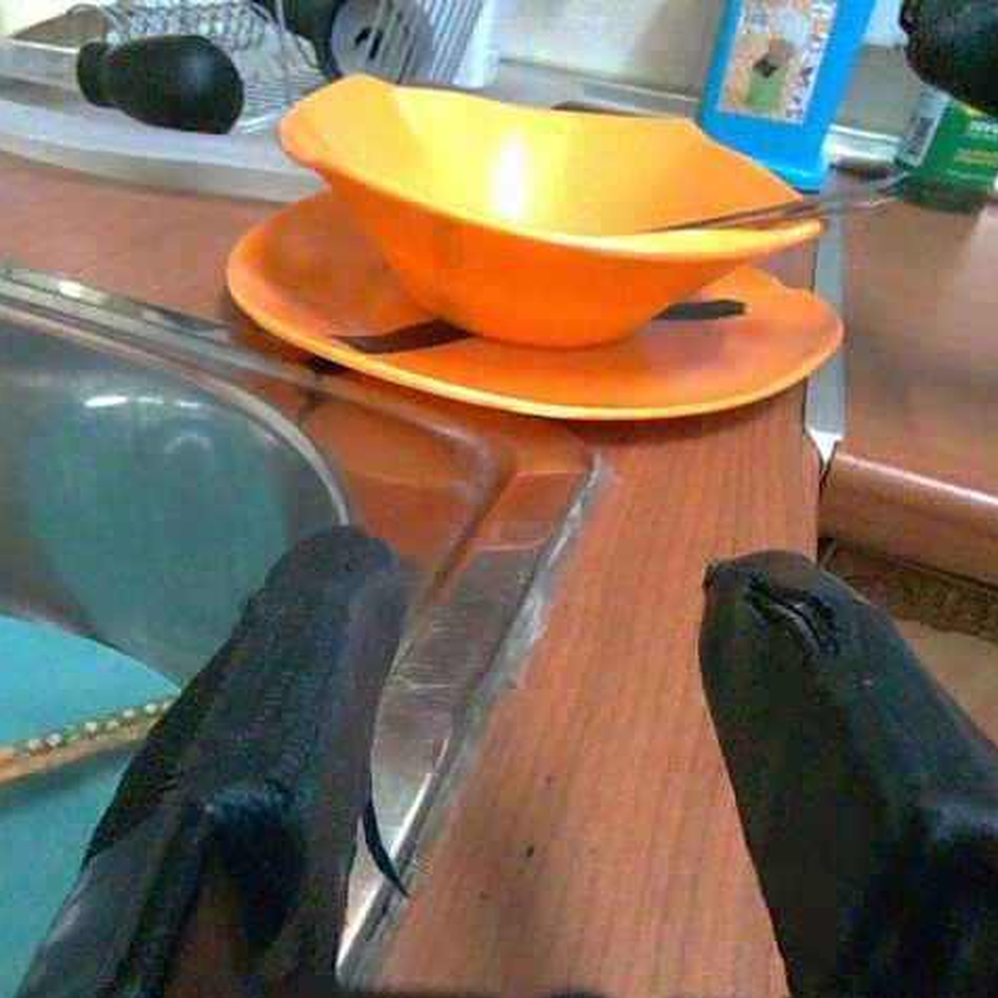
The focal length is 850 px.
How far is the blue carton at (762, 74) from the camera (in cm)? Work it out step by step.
True span: about 8.9 cm
Edge pixels: (713, 61), (841, 96)
Span in pixels = sqrt((841 - 713)^2 + (96 - 61)^2) = 133 px
Distance from the camera = focal length * true span / span in pixels = 850 * 8.9 / 133 = 56.9 cm
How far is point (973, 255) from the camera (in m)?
0.496
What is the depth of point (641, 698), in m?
0.184
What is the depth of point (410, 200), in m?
0.227
